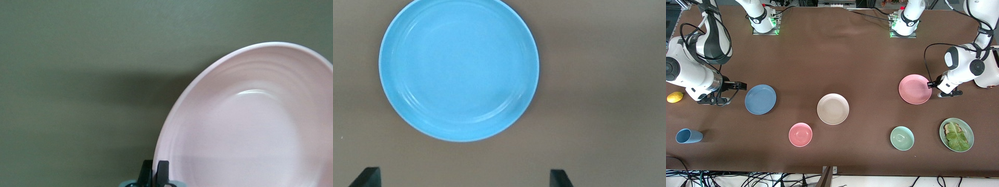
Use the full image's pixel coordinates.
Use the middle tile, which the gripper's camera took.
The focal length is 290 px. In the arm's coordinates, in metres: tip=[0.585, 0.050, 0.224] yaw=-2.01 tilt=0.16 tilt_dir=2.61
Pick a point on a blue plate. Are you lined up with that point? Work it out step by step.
Blue plate: at (460, 64)
Where the gripper would land: (479, 70)
Error right in the image: about -0.025 m
Error up in the image: about 0.008 m
Image right, in the arm's axes = (cos(yaw), sin(yaw)) = (cos(-2.01), sin(-2.01)) = (-0.425, -0.905)
Image up, in the arm's axes = (-sin(yaw), cos(yaw)) = (0.905, -0.425)
Move = error right * image right + error up * image up = -0.025 * (-0.425, -0.905) + 0.008 * (0.905, -0.425) = (0.018, 0.019) m
Target = tip + move = (0.585, 0.050) + (0.018, 0.019) = (0.603, 0.069) m
Length of the move = sqrt(0.018^2 + 0.019^2) = 0.026 m
Lined up (within 0.02 m)? 0.026 >= 0.02, so no
